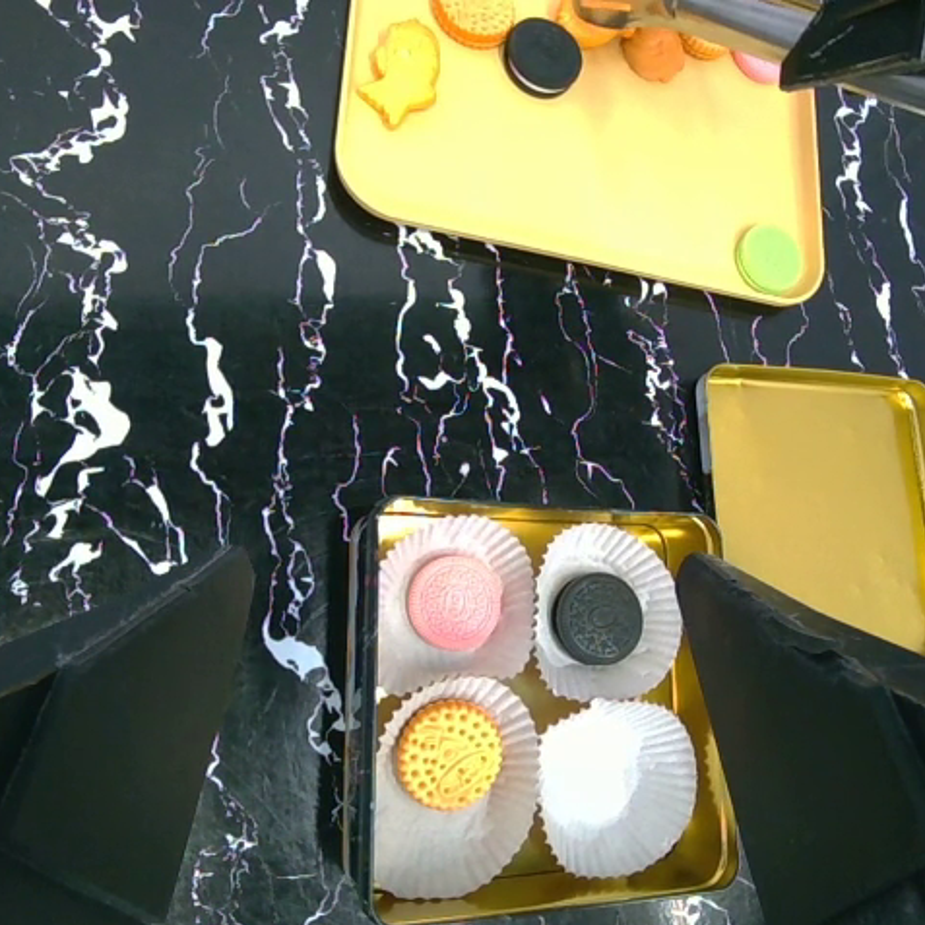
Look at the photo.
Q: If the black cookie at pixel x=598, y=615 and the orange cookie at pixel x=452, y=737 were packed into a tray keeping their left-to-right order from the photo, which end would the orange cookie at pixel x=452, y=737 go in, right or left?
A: Left.
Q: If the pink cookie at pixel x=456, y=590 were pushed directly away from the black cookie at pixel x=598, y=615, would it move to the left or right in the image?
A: Left.
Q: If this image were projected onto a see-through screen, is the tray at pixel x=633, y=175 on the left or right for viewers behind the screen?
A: Left.
